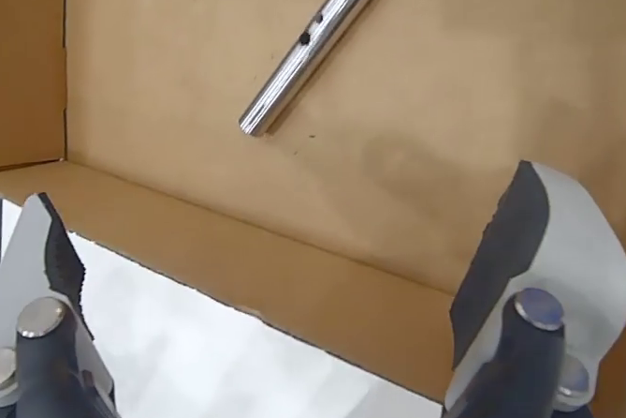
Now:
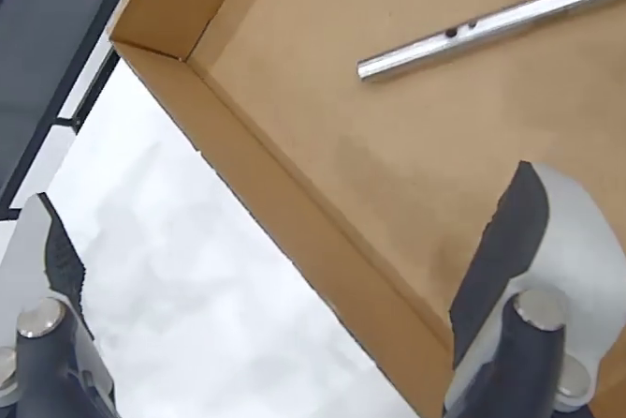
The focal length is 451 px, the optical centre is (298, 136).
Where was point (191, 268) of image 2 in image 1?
[139, 337]
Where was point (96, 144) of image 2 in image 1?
hidden
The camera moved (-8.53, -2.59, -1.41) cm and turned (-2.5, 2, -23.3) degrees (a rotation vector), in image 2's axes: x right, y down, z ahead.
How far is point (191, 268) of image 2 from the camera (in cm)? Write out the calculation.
Match in image 1: (139, 337)
Lens distortion: small
With the camera's turn undone = (139, 337) rotated by (2.5, -2, 23.3) degrees = (61, 235)
Parallax in x = 61 - 191 = -130 px
Pixels from centre = 61 - 298 = -237 px
Depth = (focal length · move right - pixels from centre · move ahead) / parallax = (451 · (-8.53) - (-237) · (-1.41)) / (-130) = (-3847.03 - 334.17) / (-130) = -4181.2 / (-130) = 32.2 cm
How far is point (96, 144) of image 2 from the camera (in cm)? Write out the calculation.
Match in image 1: hidden, so can't triangulate
Estimated depth ≈ 36.9 cm
